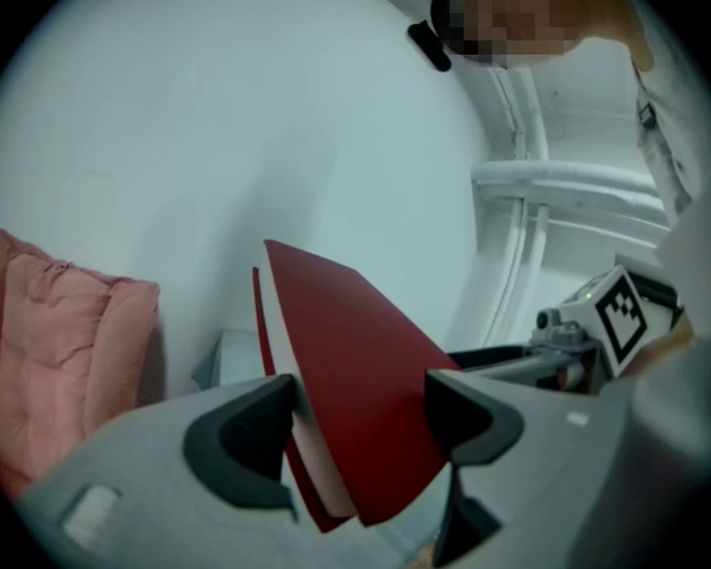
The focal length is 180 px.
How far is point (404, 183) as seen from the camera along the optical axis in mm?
699

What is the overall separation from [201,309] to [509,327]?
61.25 inches

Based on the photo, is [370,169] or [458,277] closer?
[370,169]

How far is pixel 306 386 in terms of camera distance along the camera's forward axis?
0.214 feet

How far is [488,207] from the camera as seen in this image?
1333 millimetres

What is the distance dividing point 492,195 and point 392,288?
117.7 cm

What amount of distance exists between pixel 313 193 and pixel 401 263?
0.482 meters

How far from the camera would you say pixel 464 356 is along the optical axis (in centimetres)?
17.1

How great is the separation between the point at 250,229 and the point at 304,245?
161 mm

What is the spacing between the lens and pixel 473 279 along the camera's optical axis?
137.8 centimetres

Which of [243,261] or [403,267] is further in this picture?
[403,267]

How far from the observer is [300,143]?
430mm

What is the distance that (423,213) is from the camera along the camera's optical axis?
815 millimetres

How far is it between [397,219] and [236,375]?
75.1 centimetres

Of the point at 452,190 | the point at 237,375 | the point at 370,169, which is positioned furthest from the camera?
the point at 452,190

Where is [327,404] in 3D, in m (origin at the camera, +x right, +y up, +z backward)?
(-0.011, -0.047, -0.062)

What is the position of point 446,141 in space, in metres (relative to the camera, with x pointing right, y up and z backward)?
(0.519, 0.821, -0.814)

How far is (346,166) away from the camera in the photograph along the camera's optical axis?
1.748 feet

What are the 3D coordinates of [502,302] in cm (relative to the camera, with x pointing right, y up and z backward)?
(100.5, -11.6, -103.0)

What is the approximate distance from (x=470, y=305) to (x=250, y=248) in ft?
5.148

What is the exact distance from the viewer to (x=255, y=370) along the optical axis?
1.115 feet

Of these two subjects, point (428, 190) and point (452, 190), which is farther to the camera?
point (452, 190)

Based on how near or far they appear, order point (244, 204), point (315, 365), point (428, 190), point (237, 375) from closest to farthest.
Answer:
point (315, 365) < point (237, 375) < point (244, 204) < point (428, 190)
